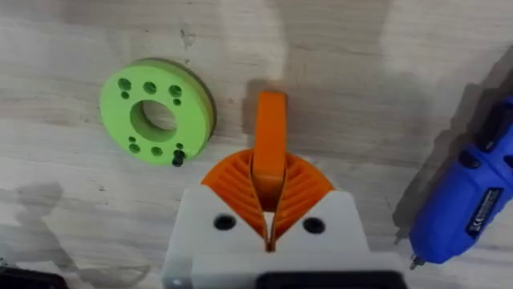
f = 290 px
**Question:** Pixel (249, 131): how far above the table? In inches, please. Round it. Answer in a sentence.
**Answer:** Its height is 0 inches.

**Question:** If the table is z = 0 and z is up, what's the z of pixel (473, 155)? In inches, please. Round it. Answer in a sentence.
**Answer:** It's 1 inch up.

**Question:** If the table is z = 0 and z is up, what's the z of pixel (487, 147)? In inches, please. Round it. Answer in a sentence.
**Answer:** It's 1 inch up.

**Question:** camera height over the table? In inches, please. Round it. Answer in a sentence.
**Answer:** It's 8 inches up.

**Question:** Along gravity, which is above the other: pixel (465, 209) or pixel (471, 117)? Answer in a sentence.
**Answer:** Pixel (465, 209) is higher.

